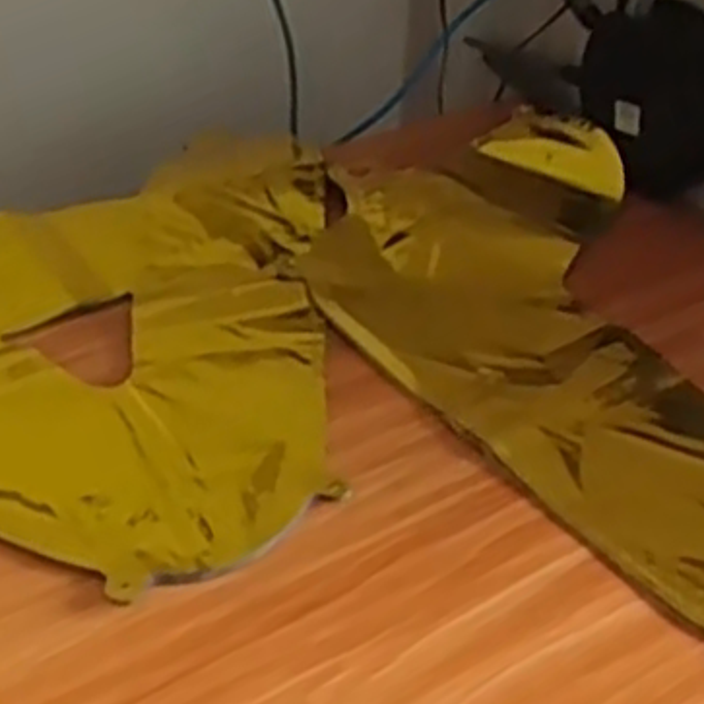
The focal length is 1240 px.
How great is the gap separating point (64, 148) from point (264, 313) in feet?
0.830

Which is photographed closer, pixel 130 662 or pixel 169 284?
pixel 130 662

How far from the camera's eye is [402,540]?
21.53 inches

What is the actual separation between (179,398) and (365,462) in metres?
0.100

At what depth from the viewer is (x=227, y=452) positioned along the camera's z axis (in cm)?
58.3

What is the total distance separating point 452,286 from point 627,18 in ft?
0.674

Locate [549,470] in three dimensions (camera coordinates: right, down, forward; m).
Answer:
(0.095, 0.057, 0.588)

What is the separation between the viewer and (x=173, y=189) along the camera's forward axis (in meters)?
0.754

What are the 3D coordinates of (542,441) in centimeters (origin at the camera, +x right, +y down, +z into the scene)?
(9.3, 4.4, 60.1)

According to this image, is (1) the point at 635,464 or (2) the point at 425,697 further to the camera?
(1) the point at 635,464

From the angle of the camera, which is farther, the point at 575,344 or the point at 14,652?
the point at 575,344

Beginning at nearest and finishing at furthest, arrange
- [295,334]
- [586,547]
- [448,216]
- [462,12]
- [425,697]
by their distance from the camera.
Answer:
[425,697]
[586,547]
[295,334]
[448,216]
[462,12]

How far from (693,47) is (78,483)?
425mm

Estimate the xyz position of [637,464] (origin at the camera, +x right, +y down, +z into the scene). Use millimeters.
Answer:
(138, 55, 594)

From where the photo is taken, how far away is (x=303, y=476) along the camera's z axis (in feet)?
1.878

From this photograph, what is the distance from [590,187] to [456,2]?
0.203 m

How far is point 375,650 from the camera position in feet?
1.644

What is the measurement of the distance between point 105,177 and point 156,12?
0.373ft

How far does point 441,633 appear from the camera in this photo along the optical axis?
1.682 ft

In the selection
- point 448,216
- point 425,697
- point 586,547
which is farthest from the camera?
point 448,216

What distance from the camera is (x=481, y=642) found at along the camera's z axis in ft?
1.679

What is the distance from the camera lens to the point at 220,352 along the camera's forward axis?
63.5cm

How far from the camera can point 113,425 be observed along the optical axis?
0.592 meters
